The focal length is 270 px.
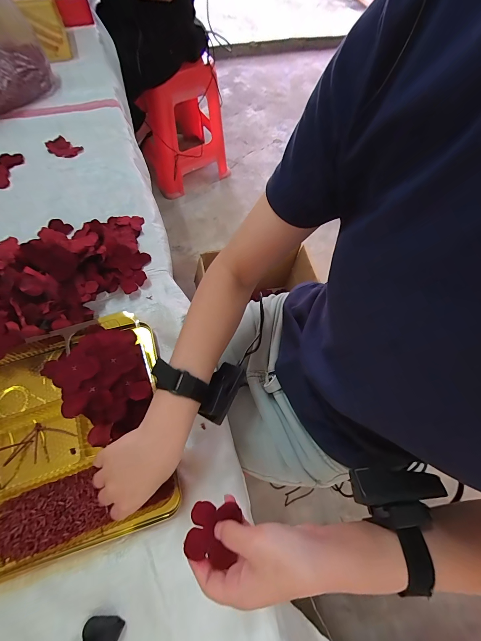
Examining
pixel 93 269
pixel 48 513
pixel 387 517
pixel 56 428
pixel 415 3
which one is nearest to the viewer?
pixel 415 3

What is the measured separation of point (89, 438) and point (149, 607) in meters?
0.19

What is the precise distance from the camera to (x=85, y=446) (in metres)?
0.33

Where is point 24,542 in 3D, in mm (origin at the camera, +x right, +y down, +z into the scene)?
(-241, 249, 303)

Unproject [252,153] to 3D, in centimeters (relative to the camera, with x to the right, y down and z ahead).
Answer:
(7.2, -96.6, 156.5)

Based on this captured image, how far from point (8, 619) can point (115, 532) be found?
123 millimetres

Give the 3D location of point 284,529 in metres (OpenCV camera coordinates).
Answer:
(0.036, 0.173, 0.224)

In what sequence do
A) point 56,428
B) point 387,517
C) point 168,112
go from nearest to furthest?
1. point 387,517
2. point 56,428
3. point 168,112

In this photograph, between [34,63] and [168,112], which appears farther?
[168,112]

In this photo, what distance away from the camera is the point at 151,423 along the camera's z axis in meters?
0.28

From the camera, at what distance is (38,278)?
38.9cm

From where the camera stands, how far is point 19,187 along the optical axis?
0.53m

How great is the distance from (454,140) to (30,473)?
0.51 meters

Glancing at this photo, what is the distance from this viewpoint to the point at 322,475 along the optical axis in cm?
37.3

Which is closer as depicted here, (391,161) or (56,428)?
(391,161)

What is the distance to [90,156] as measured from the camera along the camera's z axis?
0.57 m

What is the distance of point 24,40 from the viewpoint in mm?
642

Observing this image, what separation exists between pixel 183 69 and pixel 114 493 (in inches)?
52.07

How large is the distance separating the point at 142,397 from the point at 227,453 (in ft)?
0.45

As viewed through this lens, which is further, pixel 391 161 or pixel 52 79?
pixel 52 79

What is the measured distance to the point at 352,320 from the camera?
0.23m

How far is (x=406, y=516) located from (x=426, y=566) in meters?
0.05

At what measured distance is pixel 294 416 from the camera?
1.239 ft
